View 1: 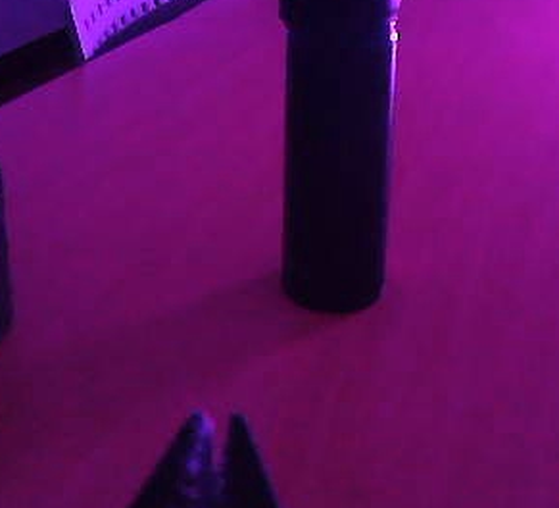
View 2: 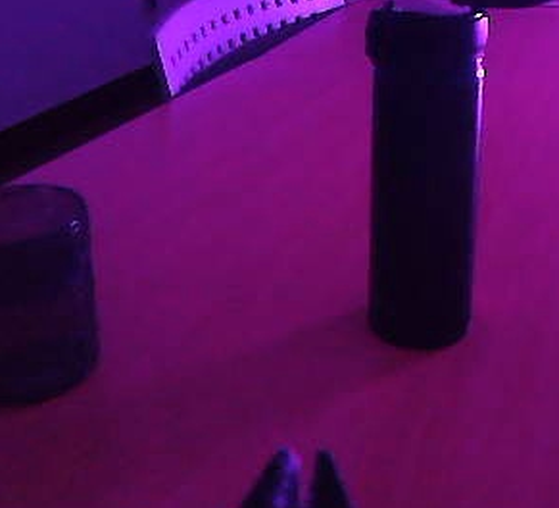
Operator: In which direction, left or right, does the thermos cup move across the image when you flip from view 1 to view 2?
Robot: right
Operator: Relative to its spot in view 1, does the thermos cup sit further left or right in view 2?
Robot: right
